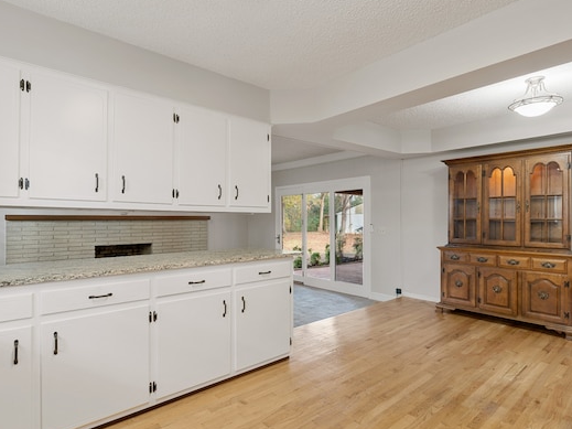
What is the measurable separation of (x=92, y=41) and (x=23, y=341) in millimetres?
1949

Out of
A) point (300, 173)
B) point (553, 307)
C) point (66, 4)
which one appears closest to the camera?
point (66, 4)

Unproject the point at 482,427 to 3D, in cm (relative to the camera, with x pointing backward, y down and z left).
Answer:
(-210, 133, -123)

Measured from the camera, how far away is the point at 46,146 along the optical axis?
6.92 feet

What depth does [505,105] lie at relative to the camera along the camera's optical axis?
12.4 feet

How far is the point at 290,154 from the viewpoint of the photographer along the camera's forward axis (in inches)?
256

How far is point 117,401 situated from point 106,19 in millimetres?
2438

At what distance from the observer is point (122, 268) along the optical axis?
218 cm

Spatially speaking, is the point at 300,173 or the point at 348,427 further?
the point at 300,173

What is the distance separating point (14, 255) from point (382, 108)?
5099mm

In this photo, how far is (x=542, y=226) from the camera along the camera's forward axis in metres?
3.98

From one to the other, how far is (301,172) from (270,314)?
4.60 m

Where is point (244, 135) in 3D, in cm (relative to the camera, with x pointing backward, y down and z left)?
(-310, -72, 38)

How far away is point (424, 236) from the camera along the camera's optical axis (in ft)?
17.3

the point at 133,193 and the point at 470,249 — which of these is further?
the point at 470,249

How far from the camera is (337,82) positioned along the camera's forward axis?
3123 millimetres

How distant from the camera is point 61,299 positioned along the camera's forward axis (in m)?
1.92

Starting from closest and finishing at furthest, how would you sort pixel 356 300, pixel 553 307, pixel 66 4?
1. pixel 66 4
2. pixel 553 307
3. pixel 356 300

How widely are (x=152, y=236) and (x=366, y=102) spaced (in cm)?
464

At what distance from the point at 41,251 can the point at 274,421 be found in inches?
179

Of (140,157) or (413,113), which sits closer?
(140,157)

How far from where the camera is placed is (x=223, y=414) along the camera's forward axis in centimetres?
224

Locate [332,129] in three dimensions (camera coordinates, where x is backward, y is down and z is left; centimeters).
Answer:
(-366, -91, -50)
